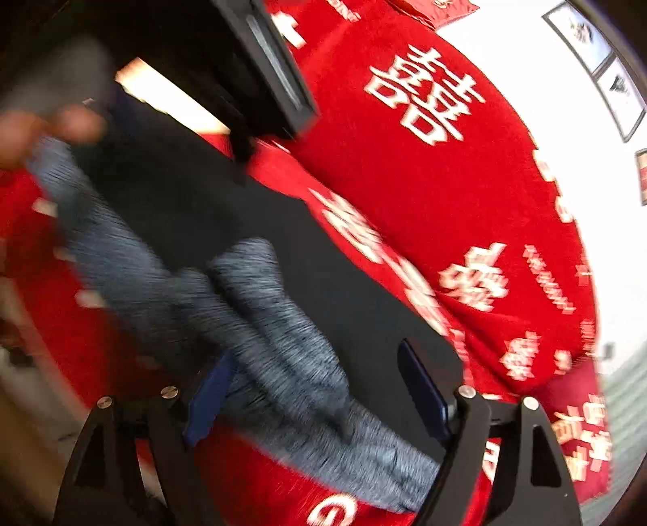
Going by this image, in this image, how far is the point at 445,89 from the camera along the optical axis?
38.6 cm

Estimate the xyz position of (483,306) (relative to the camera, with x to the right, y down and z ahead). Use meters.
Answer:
(0.412, 0.076, 0.520)

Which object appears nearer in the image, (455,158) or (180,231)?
(180,231)

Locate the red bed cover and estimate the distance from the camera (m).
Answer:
(425, 202), 0.467 m

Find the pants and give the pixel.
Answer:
(252,273)

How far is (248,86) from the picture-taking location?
0.066 metres

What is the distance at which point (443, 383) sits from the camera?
77 millimetres

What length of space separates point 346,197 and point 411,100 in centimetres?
27.2

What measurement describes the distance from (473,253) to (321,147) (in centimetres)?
40.7

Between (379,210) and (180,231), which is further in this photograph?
(379,210)

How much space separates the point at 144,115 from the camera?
18.5 cm

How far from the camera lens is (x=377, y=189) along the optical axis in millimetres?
480

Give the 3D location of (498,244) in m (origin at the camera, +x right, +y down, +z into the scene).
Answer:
(0.426, -0.074, 0.471)

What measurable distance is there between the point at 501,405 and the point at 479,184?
21.07 inches

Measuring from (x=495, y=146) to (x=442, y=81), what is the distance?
0.629 feet

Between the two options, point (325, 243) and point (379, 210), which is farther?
point (379, 210)

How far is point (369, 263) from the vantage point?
37.9 cm

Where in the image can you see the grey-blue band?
[279, 336]

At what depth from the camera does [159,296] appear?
124 mm

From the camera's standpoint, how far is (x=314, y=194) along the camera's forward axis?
0.418m
